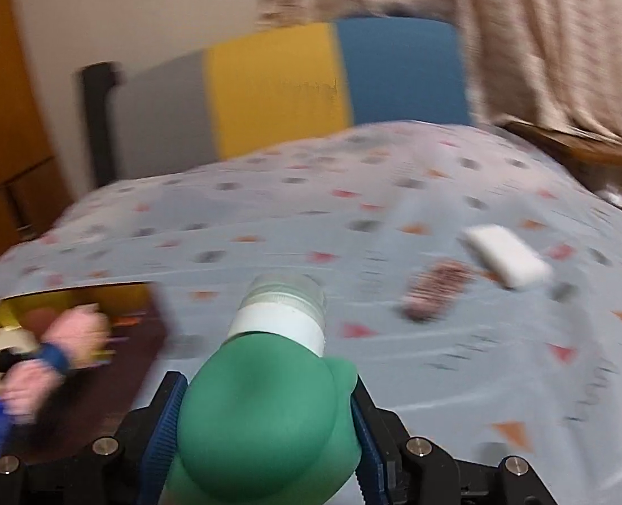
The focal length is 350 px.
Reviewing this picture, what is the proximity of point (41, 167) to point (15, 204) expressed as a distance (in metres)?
0.23

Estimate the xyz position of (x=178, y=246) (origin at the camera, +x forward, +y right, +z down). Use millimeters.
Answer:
(464, -185, -10)

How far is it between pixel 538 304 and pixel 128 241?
0.57 m

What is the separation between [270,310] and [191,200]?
0.55 metres

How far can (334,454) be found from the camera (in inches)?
3.25

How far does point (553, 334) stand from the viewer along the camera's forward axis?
0.24 m

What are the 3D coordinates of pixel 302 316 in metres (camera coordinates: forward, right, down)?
(0.118, -0.003, 0.022)

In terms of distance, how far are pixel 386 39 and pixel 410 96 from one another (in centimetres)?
18.5

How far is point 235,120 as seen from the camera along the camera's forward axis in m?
0.94

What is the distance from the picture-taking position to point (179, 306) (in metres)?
0.33

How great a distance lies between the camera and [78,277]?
16.38 inches

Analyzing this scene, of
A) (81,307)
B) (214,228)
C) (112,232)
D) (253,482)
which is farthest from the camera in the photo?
(112,232)

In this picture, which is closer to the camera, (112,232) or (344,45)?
(112,232)

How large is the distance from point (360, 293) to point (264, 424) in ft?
0.84

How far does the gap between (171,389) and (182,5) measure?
1.35 metres

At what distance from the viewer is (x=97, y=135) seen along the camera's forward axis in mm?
1049

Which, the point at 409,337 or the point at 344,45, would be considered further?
the point at 344,45

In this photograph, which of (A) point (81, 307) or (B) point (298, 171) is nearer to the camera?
(A) point (81, 307)

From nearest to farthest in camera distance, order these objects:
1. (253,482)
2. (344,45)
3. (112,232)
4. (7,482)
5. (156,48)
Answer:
1. (7,482)
2. (253,482)
3. (112,232)
4. (344,45)
5. (156,48)

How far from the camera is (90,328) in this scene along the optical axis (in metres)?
0.26

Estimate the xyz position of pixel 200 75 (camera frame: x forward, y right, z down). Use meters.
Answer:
(0.910, -0.309, -0.541)

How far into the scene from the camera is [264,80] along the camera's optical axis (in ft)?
2.95

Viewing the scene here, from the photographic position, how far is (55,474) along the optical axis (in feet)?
0.17
